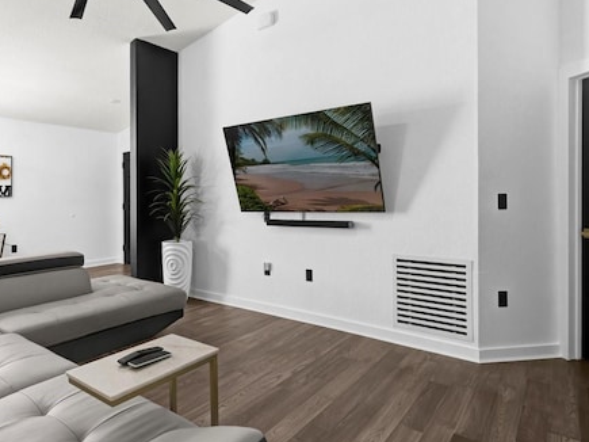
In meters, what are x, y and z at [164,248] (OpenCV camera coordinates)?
(-1.48, 0.31, 4.37)

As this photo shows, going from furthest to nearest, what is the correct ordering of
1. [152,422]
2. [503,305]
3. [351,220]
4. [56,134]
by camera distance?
[56,134] → [351,220] → [503,305] → [152,422]

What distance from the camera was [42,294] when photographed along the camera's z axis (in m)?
2.78

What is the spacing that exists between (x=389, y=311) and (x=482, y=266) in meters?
0.82

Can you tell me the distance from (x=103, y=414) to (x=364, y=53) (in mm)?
3168

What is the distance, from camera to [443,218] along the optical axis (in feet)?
10.1

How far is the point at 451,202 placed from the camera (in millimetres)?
3031

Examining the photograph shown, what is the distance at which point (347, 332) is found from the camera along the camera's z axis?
3535 mm

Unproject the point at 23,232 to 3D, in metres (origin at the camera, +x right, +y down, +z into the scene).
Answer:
(-4.41, 0.18, 6.12)

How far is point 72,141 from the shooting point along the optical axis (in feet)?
21.7

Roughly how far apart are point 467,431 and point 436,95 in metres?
2.25

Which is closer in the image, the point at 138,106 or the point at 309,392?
the point at 309,392

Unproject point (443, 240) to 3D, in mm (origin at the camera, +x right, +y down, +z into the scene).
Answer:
(1138, 142, 3099)

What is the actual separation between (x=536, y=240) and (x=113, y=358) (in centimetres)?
293

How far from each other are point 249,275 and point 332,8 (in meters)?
2.76

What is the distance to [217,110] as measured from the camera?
14.3ft

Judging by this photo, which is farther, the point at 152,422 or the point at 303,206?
the point at 303,206

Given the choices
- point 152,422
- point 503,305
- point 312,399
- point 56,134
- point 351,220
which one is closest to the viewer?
point 152,422

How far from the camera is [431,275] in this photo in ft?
10.4

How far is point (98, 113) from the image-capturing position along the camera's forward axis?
6.07 meters

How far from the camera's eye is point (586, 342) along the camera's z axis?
301 centimetres

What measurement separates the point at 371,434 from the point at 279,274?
2083 mm

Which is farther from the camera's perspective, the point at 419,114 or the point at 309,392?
the point at 419,114
